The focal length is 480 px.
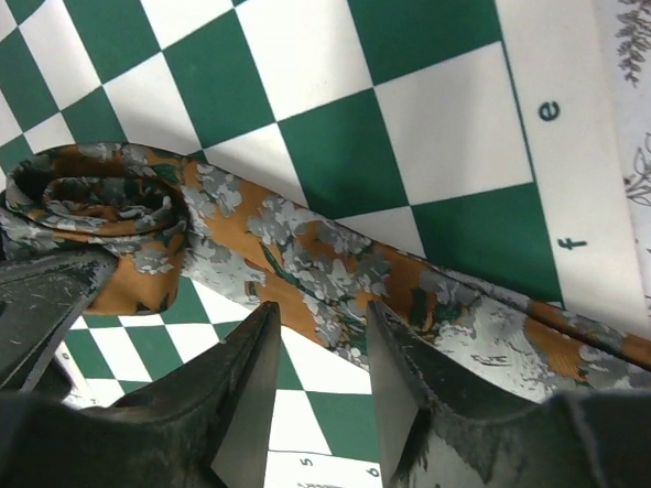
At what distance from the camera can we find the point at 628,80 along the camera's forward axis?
0.110m

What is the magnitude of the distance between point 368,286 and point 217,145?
0.077 m

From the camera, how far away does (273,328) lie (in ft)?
0.435

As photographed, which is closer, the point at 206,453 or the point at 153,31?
the point at 206,453

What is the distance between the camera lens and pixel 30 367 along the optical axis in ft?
0.540

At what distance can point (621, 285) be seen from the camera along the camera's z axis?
12.9cm

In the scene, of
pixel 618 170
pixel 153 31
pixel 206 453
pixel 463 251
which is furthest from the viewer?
pixel 153 31

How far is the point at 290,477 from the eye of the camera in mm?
244

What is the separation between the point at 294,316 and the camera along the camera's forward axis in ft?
0.606

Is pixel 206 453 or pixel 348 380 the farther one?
pixel 348 380

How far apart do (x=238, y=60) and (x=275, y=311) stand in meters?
0.084

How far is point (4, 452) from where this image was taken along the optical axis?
31mm

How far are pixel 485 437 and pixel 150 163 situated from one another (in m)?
0.160

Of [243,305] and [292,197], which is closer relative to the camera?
[292,197]

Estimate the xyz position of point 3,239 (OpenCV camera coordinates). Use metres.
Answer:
(-0.109, -0.001, 0.160)

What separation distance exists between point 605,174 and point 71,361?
0.324 metres

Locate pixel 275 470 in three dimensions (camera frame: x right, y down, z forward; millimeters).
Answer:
(-26, 119, 247)

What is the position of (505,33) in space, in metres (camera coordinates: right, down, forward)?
(0.045, -0.052, 0.119)

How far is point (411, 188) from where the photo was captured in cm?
14.7

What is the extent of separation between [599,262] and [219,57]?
0.439 ft

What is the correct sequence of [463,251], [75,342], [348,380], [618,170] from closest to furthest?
1. [618,170]
2. [463,251]
3. [348,380]
4. [75,342]

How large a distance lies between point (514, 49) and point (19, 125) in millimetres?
229

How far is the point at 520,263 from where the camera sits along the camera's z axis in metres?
0.140
